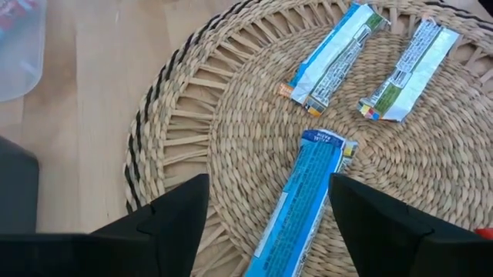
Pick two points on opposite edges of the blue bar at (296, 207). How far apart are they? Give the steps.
Real span ≈ 2.7 cm
Edge pixels: (279, 200), (318, 216)
Apparent span = √((318 − 279)² + (216 − 200)²) = 42 px
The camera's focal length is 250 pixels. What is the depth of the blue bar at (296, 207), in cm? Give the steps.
Distance = focal length × real span / apparent span = 250 × 2.7 / 42 = 16.1 cm
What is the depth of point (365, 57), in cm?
22.7
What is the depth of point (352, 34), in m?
0.217
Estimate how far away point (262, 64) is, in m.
0.230
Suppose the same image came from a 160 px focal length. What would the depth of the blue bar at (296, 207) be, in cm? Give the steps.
Distance = focal length × real span / apparent span = 160 × 2.7 / 42 = 10.3 cm
